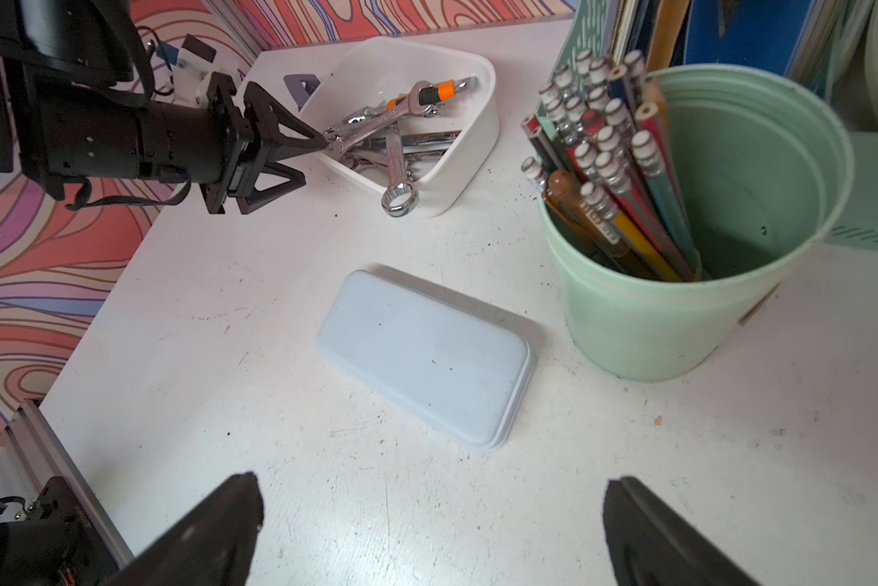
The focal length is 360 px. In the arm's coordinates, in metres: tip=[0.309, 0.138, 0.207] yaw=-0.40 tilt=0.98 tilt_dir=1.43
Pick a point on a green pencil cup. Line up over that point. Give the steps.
Green pencil cup: at (760, 145)
Spot straight below the gripper: (541, 491)
Offset right in the picture ≈ 0.131 m
Offset up in the picture ≈ 0.135 m
Picture right, in the arm's axes = (cos(yaw), sin(yaw)) = (cos(-0.40), sin(-0.40)) = (0.921, -0.389)
Picture up, in the arm's axes = (-sin(yaw), cos(yaw)) = (0.389, 0.921)
Move = offset right × picture right + offset up × picture up = 0.131 × (0.921, -0.389) + 0.135 × (0.389, 0.921) = (0.173, 0.073) m
Goal = tip + move = (0.309, 0.138) + (0.173, 0.073) = (0.482, 0.211) m
Length of the move = √(0.173² + 0.073²) = 0.188 m
Lined up already (within 0.02 m)? 0.188 ≥ 0.02, so no
